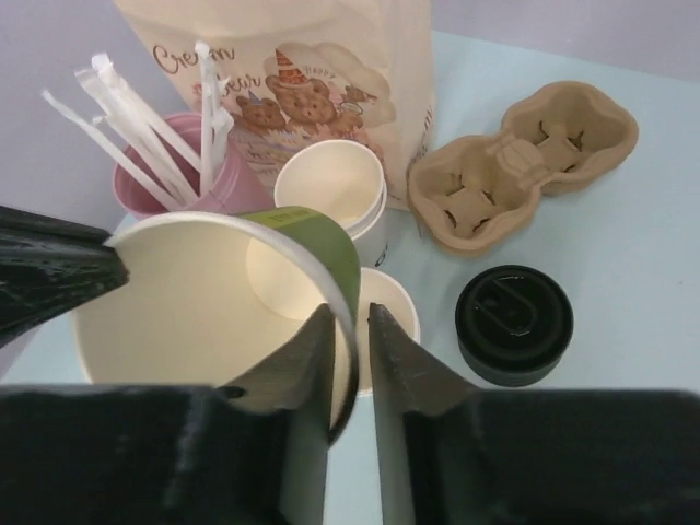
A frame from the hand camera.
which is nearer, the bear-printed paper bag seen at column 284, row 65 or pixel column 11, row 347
bear-printed paper bag seen at column 284, row 65
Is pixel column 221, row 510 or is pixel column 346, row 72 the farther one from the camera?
pixel column 346, row 72
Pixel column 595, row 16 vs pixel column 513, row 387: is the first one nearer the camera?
No.
